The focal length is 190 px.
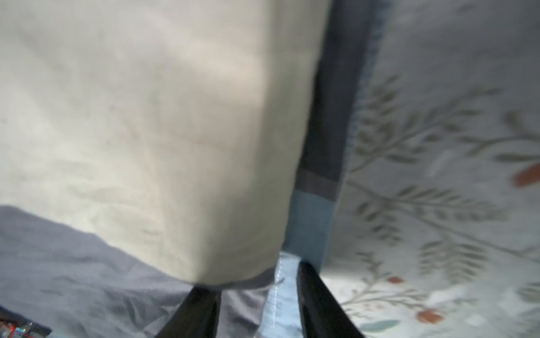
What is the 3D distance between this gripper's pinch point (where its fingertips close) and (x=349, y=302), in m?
0.050

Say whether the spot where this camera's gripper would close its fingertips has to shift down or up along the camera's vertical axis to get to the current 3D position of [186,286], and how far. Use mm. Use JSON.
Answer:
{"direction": "down", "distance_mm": 19}

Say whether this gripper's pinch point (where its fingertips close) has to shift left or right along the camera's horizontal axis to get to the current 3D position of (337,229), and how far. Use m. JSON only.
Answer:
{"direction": "right", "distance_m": 0.031}

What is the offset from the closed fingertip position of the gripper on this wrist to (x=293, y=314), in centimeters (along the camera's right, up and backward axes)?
(1.8, -3.5, -2.2)

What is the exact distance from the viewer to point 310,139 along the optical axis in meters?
0.065

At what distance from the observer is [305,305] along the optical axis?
0.278ft

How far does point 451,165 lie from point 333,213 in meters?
0.040

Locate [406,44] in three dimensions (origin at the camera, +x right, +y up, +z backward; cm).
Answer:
(3.8, 3.0, -4.9)

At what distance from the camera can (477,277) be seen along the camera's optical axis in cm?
7.9

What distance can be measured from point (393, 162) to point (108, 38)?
0.091m

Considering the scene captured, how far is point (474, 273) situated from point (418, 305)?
29 mm

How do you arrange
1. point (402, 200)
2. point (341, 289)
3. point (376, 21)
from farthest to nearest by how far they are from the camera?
point (341, 289)
point (402, 200)
point (376, 21)

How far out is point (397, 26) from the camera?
1.90 inches

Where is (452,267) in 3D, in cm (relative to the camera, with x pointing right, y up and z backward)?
(8.0, -4.0, -8.0)

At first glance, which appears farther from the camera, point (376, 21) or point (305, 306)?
point (305, 306)

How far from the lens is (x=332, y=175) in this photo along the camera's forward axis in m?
0.070

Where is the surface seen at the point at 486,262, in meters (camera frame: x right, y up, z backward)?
(0.089, -0.036, -0.075)

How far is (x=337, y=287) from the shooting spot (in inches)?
3.88

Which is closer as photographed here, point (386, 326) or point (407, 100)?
point (407, 100)

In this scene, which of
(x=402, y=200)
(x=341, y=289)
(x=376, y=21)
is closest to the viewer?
(x=376, y=21)

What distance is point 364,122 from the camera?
0.059 m

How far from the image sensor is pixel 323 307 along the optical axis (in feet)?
0.221

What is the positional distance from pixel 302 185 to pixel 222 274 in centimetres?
5.2

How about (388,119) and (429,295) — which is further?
(429,295)

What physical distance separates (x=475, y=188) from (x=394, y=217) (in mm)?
25

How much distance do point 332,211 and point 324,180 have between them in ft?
0.049

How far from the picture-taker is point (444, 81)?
0.051 meters
